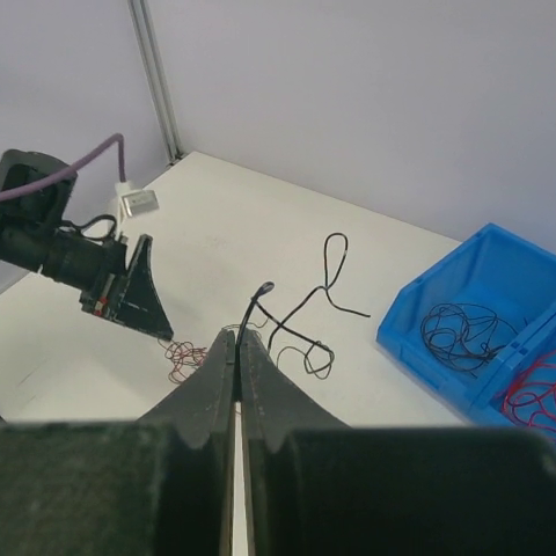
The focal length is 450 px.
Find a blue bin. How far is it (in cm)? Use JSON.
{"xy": [496, 271], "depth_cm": 69.1}
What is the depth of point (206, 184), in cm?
101.3
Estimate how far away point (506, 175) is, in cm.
68.6
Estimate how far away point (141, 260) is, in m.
0.49
